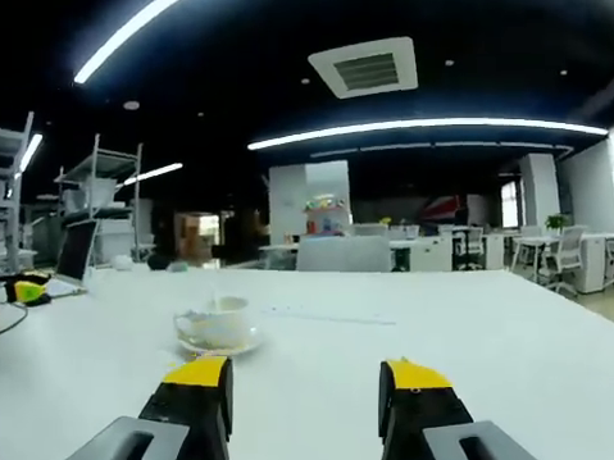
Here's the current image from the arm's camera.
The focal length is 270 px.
camera proximity the spot at pixel (521, 282) vs the spot at pixel (474, 99):
The spot at pixel (521, 282).
the spot at pixel (437, 388) depth estimate:
0.08 m.
range to the spot at pixel (491, 51):
1.74 m.
the spot at pixel (83, 164) vs the spot at pixel (456, 367) depth delta:
1.83 m.
real distance the spot at pixel (474, 99) to the spot at pixel (523, 182):
3.34 m.
